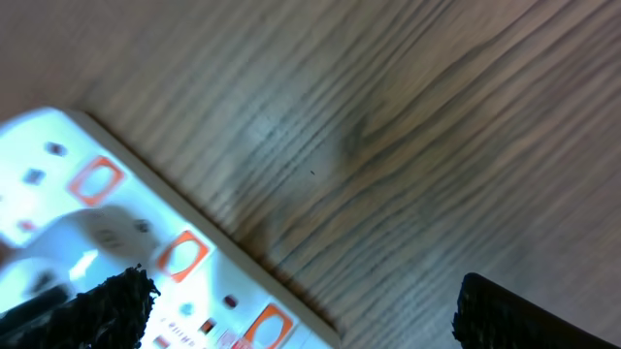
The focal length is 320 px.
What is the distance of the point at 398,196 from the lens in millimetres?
160

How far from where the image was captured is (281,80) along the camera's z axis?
0.16 metres

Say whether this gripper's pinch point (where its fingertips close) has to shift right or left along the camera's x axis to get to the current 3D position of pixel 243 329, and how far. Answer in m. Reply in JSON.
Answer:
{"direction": "left", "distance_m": 0.030}

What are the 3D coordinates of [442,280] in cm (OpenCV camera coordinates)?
(7.0, 5.6, 16.3)

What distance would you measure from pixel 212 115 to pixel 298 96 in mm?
45

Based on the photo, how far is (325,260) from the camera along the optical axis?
0.17m

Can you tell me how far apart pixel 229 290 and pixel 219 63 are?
0.365 feet

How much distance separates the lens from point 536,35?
0.484 feet

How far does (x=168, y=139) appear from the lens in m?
0.16

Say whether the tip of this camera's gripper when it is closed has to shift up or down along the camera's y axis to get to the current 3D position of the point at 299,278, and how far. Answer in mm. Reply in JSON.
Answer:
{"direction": "down", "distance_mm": 22}

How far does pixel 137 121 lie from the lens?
0.539 feet

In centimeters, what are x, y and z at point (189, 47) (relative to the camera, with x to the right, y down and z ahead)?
(-6.0, -6.4, 15.9)

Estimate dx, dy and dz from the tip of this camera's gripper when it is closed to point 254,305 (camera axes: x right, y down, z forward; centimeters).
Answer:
(-2.5, 2.8, 5.3)

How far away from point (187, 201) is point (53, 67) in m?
0.10

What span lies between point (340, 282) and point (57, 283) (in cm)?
12.2

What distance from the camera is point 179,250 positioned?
0.479 ft

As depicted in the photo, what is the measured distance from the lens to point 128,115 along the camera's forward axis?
0.16 metres

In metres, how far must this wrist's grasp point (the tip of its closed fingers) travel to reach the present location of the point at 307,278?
0.08

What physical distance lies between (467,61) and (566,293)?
0.13 m

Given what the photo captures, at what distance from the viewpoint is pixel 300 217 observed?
0.17 metres

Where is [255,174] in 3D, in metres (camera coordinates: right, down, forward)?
(-0.027, 0.001, 0.164)

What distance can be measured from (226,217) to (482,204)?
132 mm
